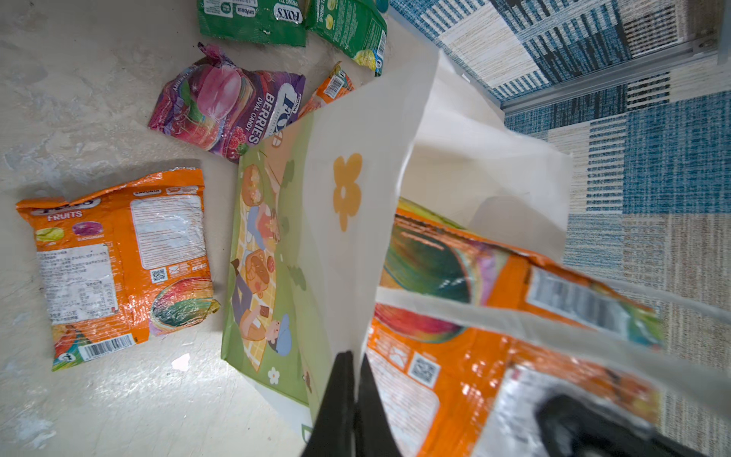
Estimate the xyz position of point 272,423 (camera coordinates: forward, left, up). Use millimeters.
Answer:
(345, 106, -257)

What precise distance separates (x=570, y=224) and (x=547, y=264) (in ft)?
2.308

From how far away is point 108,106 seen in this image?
9.62 inches

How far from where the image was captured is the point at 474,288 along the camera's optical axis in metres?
0.108

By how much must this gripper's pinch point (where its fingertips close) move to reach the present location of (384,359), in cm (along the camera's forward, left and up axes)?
(2.2, -1.6, -0.8)

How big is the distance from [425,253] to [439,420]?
6.6 cm

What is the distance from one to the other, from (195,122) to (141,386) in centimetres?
25.9

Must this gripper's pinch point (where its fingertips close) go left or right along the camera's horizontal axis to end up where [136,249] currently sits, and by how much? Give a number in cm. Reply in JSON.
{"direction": "left", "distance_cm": 19.4}

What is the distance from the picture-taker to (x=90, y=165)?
23.8 centimetres

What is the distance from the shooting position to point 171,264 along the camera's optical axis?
0.817 feet

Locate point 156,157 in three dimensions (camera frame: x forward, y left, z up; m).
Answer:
(0.268, 0.203, 0.061)

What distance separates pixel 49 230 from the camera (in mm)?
202

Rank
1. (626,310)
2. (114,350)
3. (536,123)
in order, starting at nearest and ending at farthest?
(626,310), (114,350), (536,123)

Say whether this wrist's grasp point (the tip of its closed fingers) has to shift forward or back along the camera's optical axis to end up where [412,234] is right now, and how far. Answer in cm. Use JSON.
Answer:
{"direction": "forward", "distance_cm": 2.6}

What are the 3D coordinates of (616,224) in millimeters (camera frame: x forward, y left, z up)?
(567, -591, -8)

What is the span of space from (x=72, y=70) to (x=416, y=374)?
1.178 feet

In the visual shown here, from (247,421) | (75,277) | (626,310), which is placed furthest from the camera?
(247,421)

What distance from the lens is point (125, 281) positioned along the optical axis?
22.6 cm

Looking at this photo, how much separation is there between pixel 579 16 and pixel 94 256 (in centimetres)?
80.2

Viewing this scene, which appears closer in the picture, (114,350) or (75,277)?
(75,277)

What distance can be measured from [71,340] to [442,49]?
0.743m

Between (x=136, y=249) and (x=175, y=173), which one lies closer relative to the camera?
(x=136, y=249)

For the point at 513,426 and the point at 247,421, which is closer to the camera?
the point at 513,426

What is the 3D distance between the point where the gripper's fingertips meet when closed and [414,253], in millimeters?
52

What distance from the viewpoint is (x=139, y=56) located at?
0.844 ft

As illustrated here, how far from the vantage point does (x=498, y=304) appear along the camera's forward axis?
0.104 metres

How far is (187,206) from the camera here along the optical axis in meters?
0.264
